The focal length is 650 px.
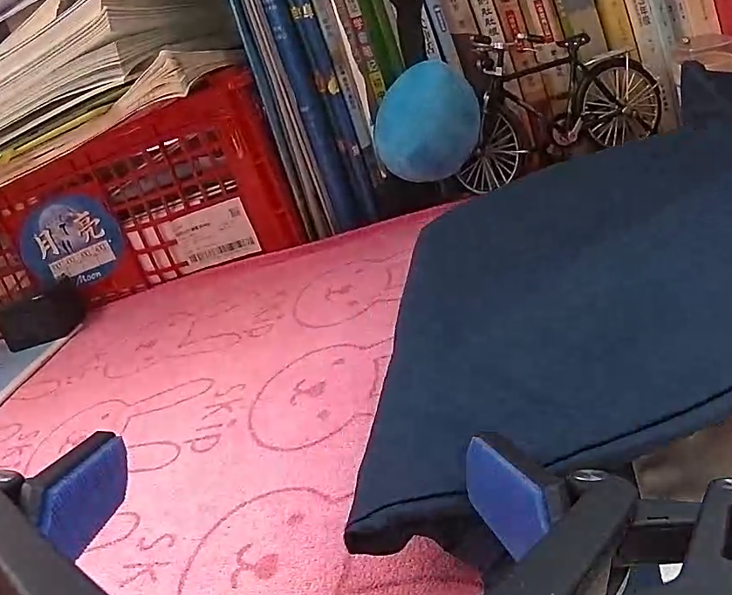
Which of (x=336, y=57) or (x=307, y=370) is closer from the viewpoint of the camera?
(x=307, y=370)

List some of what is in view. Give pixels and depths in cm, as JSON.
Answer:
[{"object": "pink rabbit-print cloth", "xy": [216, 385], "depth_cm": 31.7}]

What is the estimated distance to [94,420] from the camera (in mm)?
322

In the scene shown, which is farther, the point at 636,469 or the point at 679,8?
the point at 679,8

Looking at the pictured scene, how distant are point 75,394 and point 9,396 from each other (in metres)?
0.074

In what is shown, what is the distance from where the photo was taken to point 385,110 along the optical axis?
0.396 m

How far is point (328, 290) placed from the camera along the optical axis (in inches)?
14.75

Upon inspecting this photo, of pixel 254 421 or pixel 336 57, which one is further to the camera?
pixel 336 57

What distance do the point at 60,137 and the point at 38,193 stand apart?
12.5 cm

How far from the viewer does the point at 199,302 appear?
424mm

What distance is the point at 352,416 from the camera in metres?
0.258

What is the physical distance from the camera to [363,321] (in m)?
0.329

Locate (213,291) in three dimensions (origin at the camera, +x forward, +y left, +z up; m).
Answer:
(0.430, 0.102, 0.004)

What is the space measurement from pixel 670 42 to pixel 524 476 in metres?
0.412

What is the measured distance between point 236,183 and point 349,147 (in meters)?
0.080

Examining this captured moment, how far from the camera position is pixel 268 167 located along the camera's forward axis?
425 mm

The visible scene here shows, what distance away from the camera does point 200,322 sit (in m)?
0.396

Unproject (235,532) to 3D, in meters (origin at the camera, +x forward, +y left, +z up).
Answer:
(0.214, 0.044, -0.082)
